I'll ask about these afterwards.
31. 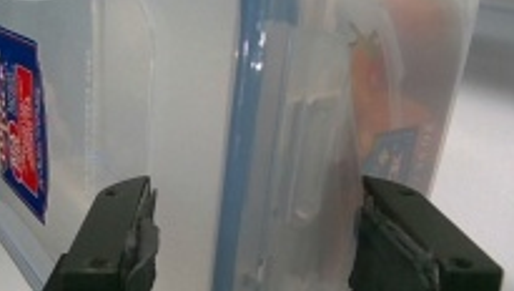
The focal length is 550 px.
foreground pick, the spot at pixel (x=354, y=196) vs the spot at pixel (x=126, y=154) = spot at pixel (x=354, y=196)
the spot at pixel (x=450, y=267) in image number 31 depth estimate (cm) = 7.4
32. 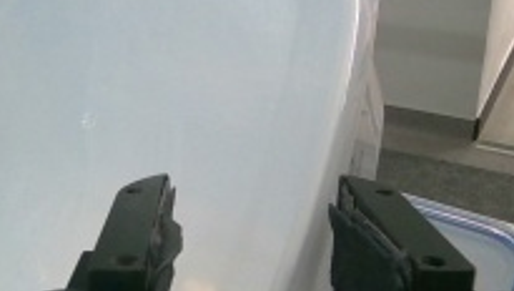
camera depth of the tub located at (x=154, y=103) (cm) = 18.5
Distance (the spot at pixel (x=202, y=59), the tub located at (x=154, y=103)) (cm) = 2.2
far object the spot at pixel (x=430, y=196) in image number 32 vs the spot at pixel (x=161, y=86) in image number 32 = spot at pixel (x=430, y=196) in image number 32
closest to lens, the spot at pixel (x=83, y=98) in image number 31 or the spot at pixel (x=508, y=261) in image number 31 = spot at pixel (x=83, y=98) in image number 31
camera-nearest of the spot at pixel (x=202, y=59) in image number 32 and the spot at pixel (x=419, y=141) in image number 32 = spot at pixel (x=202, y=59) in image number 32
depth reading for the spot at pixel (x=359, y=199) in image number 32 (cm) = 9.8
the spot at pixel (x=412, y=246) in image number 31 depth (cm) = 8.3
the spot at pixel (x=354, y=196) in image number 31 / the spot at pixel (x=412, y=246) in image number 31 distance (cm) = 3.0
